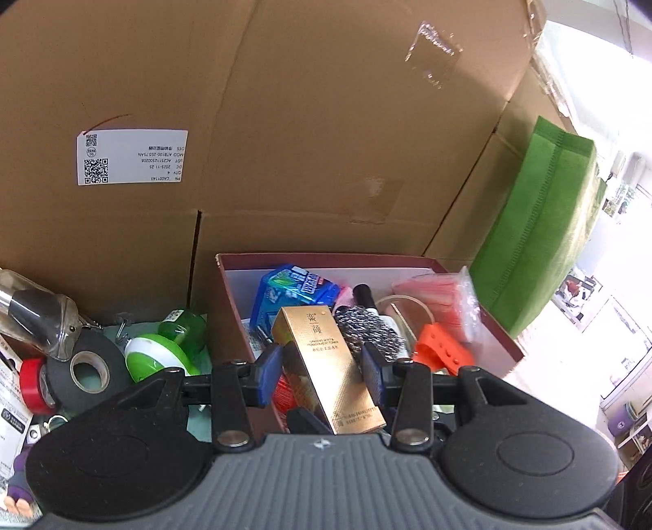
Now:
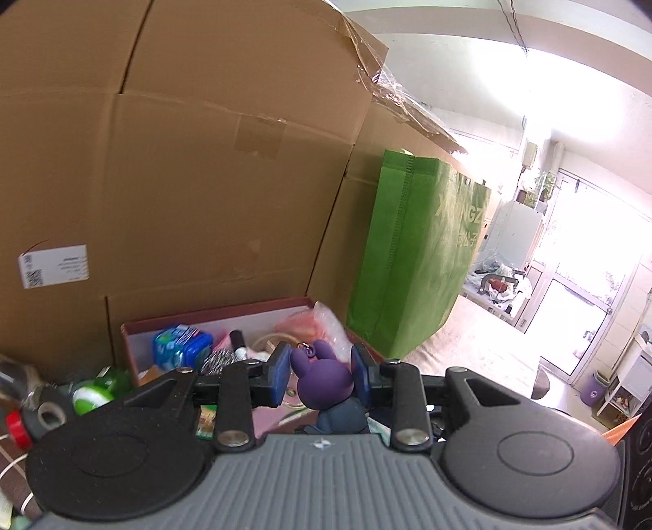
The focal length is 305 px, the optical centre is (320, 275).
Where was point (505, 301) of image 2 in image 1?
[575, 306]
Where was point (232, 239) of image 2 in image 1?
[377, 169]
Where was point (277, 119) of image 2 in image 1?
[454, 44]
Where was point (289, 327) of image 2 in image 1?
[415, 291]
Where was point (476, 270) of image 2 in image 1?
hidden
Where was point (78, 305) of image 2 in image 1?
[154, 220]
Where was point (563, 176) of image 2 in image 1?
[639, 193]
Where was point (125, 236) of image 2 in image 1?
[249, 130]
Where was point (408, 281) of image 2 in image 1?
[541, 264]
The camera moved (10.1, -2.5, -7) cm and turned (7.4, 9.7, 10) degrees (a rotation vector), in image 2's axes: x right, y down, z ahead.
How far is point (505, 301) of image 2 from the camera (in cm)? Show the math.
In image 1: (575, 306)
Lens distortion: too large to triangulate
Depth by eye ≈ 113.3 cm
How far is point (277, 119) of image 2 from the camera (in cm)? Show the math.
In image 1: (454, 44)
Lens distortion: too large to triangulate
Depth by eye ≈ 31.8 cm
